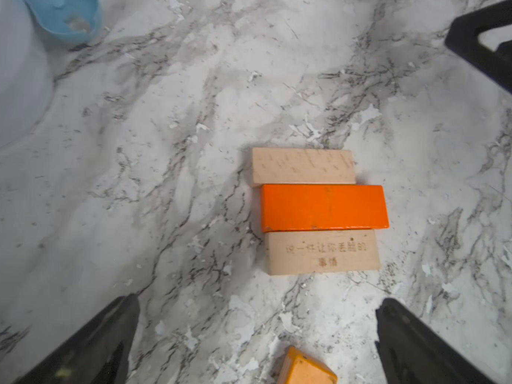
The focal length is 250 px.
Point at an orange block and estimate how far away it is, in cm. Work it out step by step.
Location: (297, 207)
Edge pixels: (261, 208), (386, 205)
Apparent size = √((386 - 261)² + (208 - 205)²) = 125 px
Physical size ≈ 9.1 cm
Depth = focal length × physical size / apparent size = 250 × 9.1 / 125 = 18.2 cm
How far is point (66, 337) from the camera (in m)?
0.14
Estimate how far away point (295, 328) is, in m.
0.16
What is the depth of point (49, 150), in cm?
16.7
